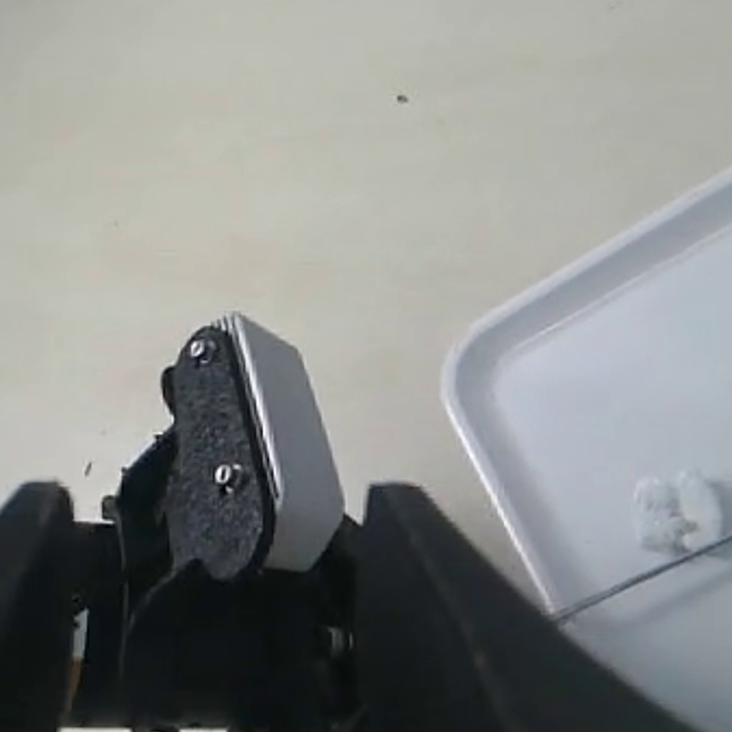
For the next grasp on the metal skewer, shift left or shift right?
A: right B: left

A

Let me know the depth of the metal skewer.
A: 3.6 inches B: 7.1 inches C: 27.3 inches D: 13.9 inches

D

